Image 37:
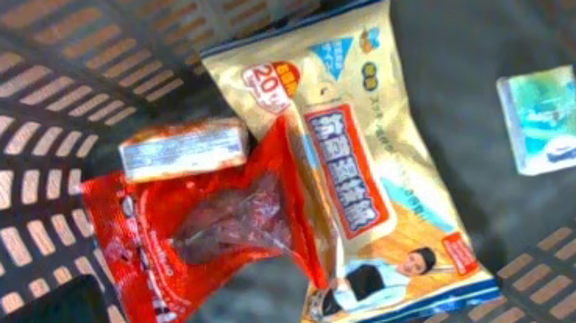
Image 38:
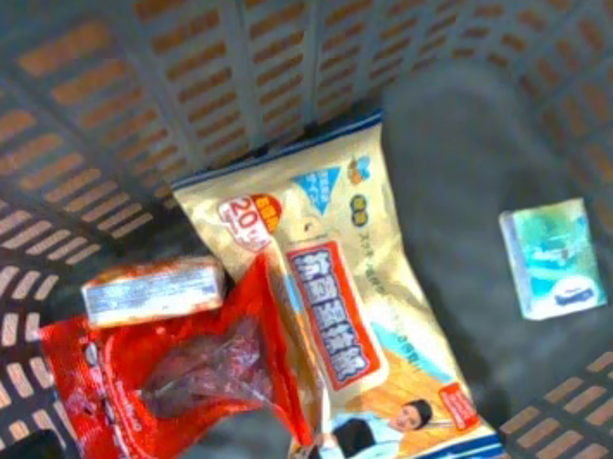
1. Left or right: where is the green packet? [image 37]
right
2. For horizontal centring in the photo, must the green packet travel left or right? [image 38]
left
